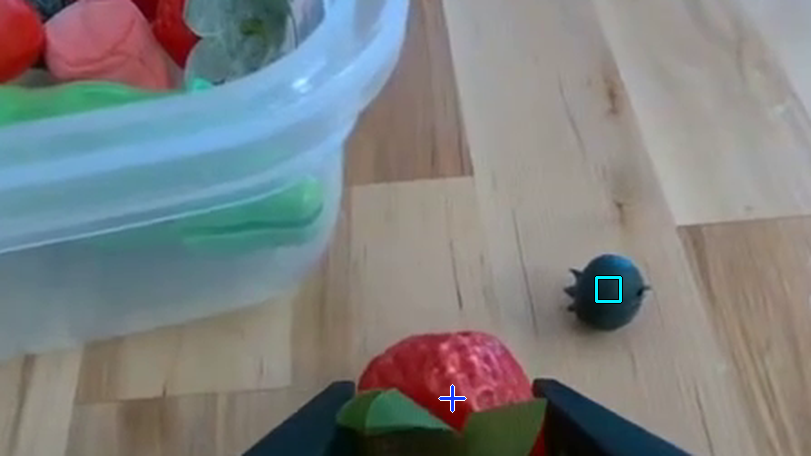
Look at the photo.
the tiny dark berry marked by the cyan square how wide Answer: Approximately 1.5 cm.
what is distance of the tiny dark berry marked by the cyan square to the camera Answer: Roughly 11.7 cm from the viewpoint.
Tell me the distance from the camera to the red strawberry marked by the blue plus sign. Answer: It's about 9.2 cm away.
